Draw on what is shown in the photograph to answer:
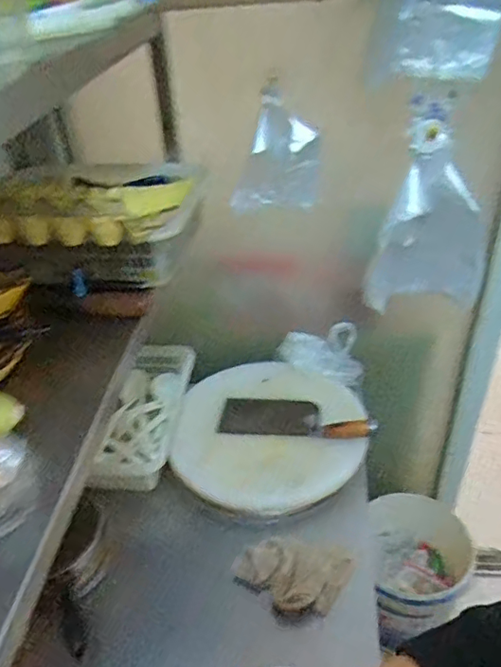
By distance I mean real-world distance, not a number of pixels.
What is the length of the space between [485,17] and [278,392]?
27.84 inches

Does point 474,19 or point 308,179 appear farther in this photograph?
point 308,179

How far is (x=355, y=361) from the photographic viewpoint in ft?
3.921

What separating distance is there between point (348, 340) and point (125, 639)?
720 millimetres

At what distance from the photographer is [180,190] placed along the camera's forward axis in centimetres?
83.5

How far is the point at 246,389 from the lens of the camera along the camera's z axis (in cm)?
112.4

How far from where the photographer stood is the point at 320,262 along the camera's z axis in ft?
3.788

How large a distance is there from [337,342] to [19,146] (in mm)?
716

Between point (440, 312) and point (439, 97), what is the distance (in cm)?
41.5

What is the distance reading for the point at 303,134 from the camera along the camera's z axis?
0.926m

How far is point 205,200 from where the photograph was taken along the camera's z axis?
3.348ft

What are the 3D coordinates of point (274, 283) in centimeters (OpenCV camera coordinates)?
(5.1, -10.7, 118.8)

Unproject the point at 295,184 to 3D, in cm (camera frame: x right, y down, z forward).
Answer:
(8.0, -26.2, 99.0)

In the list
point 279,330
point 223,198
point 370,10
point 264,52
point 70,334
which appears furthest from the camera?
point 279,330

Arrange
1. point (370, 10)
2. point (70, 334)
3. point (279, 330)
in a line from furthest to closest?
point (279, 330), point (370, 10), point (70, 334)

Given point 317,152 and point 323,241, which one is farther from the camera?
point 323,241

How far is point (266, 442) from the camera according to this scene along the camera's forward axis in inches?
39.11

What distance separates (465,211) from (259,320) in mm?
481

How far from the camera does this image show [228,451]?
98.1cm

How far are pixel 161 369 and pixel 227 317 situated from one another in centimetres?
18.9

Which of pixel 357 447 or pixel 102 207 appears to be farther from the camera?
pixel 357 447

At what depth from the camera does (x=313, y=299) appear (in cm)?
123.0

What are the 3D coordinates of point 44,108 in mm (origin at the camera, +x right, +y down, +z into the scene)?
(-346, -376, 928)
